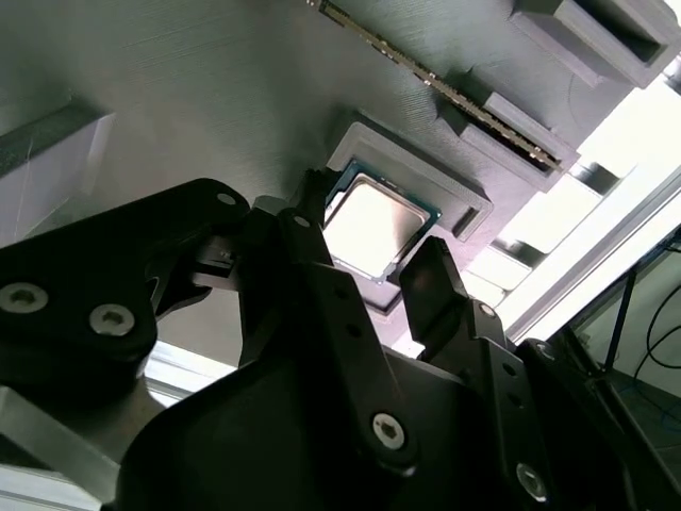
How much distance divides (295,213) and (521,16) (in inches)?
3.45

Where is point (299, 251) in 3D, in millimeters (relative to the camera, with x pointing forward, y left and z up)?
(99, 10, 0)

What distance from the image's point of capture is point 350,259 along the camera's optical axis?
0.155 m

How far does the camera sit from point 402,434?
0.065 m

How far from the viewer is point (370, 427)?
6.3cm

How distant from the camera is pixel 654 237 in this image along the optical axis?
0.576ft

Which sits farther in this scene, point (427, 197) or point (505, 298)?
point (505, 298)

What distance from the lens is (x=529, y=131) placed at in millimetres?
118

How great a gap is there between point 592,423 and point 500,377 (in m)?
0.023

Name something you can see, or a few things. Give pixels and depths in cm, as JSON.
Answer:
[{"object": "cpu", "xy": [378, 226], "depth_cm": 14.7}]

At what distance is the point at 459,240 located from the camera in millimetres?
152

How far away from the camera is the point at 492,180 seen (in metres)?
0.152

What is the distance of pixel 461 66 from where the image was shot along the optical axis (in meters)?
0.131

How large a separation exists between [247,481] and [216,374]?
17.4 centimetres

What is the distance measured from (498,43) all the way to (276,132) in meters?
0.075

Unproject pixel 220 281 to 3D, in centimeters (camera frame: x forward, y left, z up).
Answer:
(11.2, 3.2, -0.8)

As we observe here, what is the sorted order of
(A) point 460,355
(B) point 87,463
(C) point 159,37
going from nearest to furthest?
(B) point 87,463 → (A) point 460,355 → (C) point 159,37
